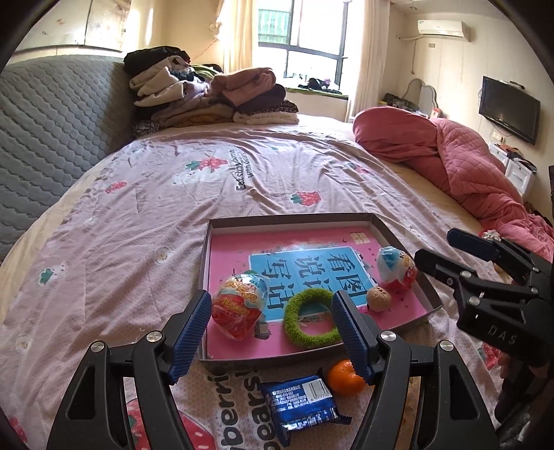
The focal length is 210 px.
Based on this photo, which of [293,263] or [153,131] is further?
[153,131]

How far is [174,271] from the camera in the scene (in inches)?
10.87

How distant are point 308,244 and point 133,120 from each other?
4.087 feet

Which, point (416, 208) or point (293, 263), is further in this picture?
point (416, 208)

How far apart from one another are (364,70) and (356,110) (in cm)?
64.7

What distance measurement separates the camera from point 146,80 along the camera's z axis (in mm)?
821

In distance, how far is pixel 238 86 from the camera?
0.95 metres

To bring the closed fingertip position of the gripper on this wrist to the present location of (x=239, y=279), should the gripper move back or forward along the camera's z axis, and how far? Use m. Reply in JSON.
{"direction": "forward", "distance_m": 0.087}

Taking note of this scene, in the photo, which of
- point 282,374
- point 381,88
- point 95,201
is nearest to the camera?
point 282,374

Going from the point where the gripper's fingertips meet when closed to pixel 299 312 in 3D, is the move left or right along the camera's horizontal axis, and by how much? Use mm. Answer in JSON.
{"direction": "right", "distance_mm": 30}

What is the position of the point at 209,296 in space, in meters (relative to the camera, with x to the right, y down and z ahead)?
(-0.037, 0.034, 0.116)

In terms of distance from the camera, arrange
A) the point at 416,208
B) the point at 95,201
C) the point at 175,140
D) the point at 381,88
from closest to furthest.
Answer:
the point at 95,201 → the point at 416,208 → the point at 175,140 → the point at 381,88

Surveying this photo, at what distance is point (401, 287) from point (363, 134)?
0.79m

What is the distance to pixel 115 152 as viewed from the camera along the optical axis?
2.539 ft

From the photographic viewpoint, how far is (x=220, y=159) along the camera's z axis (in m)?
0.58

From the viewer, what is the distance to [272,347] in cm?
20.7

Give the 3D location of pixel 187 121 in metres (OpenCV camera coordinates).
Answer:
(-0.490, -0.657, 1.010)

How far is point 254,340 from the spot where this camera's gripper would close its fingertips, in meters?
0.11

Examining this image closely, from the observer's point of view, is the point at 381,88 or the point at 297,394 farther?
the point at 381,88

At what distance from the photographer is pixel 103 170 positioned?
1.698ft

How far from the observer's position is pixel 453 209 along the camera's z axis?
0.52 metres

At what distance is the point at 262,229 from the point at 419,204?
1.392ft

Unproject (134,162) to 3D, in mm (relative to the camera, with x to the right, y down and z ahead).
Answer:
(-452, -243, 555)

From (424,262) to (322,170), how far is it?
489 millimetres

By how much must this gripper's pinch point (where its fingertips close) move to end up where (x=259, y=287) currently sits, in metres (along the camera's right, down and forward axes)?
(-0.015, 0.018, 0.091)

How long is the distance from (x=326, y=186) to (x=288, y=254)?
26.6 cm

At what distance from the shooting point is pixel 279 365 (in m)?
0.18
